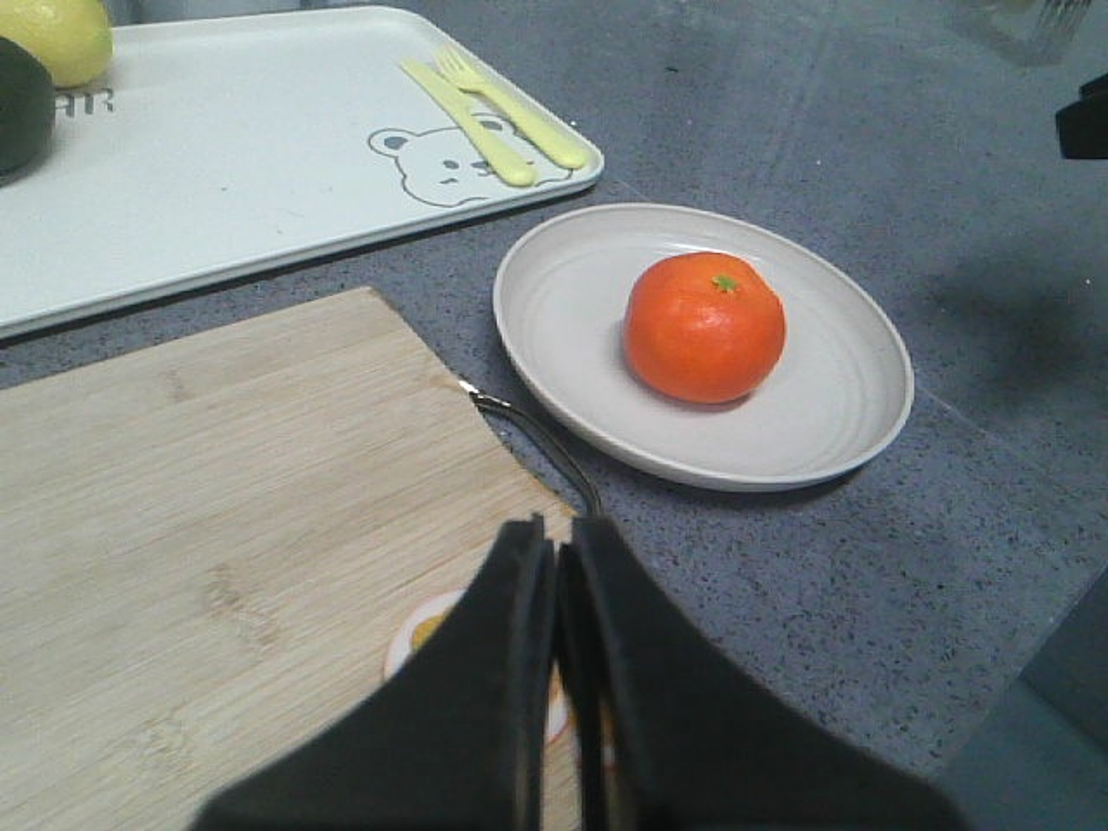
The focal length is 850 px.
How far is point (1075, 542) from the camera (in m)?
0.369
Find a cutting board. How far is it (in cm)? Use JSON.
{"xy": [236, 501], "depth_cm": 29.5}
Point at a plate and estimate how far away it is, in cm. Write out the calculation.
Position in the image: (833, 402)
Endpoints: (495, 280), (905, 417)
Size in pixels = √((905 − 495)² + (417 − 280)²) = 432 px
Physical size ≈ 19.3 cm
Depth = focal length × physical size / size in pixels = 850 × 19.3 / 432 = 38.0 cm
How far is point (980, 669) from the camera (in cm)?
31.2
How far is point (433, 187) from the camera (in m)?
0.488
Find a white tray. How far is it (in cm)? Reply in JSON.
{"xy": [217, 160], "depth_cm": 46.9}
